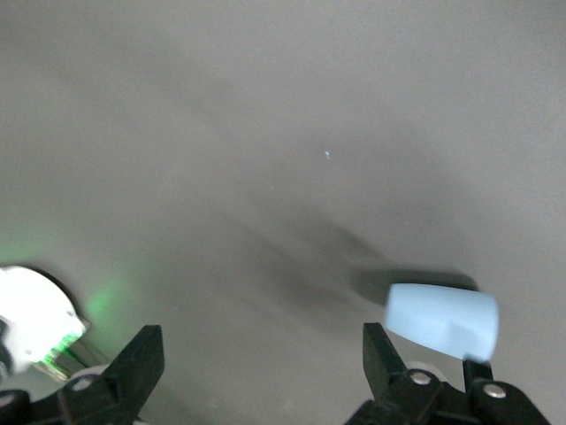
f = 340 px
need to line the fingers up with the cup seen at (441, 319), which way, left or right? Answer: Right
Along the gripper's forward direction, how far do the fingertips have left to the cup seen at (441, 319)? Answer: 201 mm
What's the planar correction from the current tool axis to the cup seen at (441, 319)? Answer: 179 mm to the right / 67 mm down
